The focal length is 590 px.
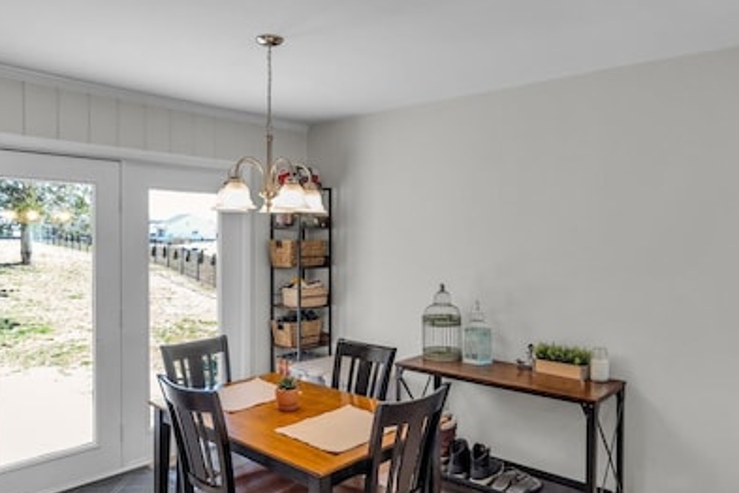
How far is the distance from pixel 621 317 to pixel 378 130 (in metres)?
2.05

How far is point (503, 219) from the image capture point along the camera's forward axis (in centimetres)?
354

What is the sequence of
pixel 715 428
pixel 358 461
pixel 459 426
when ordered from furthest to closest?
pixel 459 426 → pixel 715 428 → pixel 358 461

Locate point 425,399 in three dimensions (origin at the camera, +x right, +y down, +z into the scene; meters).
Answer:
(0.20, 0.54, 2.06)

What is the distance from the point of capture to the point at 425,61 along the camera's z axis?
304cm

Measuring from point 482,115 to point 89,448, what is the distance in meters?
3.10

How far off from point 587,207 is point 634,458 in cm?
134

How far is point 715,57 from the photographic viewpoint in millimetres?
2802

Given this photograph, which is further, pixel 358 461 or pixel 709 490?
pixel 709 490

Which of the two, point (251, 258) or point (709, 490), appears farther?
point (251, 258)

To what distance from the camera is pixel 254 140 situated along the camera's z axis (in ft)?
14.2

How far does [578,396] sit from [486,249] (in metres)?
1.12

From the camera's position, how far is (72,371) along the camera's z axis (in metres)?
3.49

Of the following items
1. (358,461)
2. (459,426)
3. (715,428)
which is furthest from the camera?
(459,426)

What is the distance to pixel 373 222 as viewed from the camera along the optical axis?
13.9ft

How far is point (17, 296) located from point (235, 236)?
144cm

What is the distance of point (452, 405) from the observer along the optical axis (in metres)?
3.78

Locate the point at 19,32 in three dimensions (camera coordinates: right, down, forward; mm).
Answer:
(-1526, -928, 2673)

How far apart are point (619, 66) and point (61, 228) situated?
319cm

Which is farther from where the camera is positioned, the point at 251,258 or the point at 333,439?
the point at 251,258

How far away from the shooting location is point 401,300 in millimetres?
4046

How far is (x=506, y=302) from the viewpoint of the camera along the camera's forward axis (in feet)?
11.5

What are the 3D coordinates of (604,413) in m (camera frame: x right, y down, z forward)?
(1.26, 0.90, 3.12)
